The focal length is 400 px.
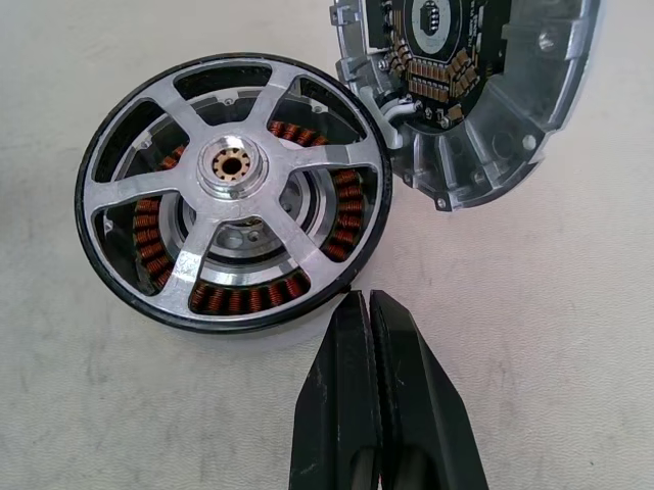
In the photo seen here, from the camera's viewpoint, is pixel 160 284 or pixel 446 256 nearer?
pixel 160 284

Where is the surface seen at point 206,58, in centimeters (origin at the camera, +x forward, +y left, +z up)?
(12.8, 3.6, 5.9)

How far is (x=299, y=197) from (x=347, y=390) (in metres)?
0.074

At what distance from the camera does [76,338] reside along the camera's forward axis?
0.134m

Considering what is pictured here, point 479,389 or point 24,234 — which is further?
point 24,234

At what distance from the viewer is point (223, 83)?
13.3 centimetres

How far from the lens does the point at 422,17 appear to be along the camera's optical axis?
0.101 m

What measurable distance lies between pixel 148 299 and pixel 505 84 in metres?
0.100

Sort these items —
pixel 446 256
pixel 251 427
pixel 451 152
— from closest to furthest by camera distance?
pixel 451 152 < pixel 251 427 < pixel 446 256

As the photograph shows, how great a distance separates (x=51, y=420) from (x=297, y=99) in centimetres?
12.8

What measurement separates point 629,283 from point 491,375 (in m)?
0.064

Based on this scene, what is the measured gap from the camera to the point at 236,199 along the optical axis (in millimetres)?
115

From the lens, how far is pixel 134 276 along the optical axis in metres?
0.116

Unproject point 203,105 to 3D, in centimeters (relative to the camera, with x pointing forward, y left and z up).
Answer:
(13.2, 3.8, 4.5)

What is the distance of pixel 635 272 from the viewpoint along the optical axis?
144 millimetres

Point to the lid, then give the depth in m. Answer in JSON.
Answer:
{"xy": [469, 92], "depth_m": 0.092}

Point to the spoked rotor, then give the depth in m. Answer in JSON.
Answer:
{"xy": [233, 194], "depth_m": 0.115}

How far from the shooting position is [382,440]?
0.061 meters

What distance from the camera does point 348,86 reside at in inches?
5.10
